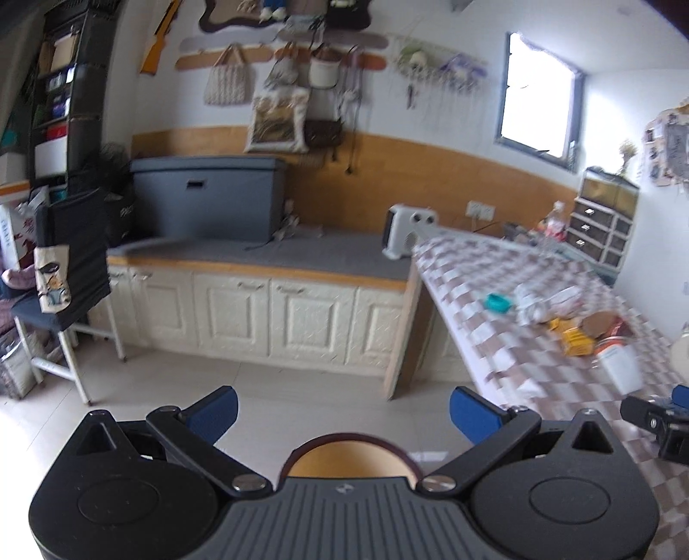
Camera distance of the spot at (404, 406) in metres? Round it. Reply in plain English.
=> Relative to the camera, the spot at (404, 406) sits at a depth of 1.3 m.
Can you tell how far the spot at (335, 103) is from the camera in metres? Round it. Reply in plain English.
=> Looking through the camera, the spot at (335, 103) is about 1.4 m away.
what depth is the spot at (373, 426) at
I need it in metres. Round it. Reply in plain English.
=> Along the camera's viewing axis, the spot at (373, 426) is 1.2 m out.
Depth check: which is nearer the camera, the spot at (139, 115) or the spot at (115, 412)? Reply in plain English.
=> Between the spot at (139, 115) and the spot at (115, 412), the one more in the foreground is the spot at (115, 412).
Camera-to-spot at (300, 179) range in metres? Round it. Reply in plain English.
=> The picture puts the spot at (300, 179) at a depth of 1.5 m.
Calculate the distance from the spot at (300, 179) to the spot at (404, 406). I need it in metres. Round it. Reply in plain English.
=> Going straight from the spot at (300, 179) to the spot at (404, 406) covers 1.2 m.
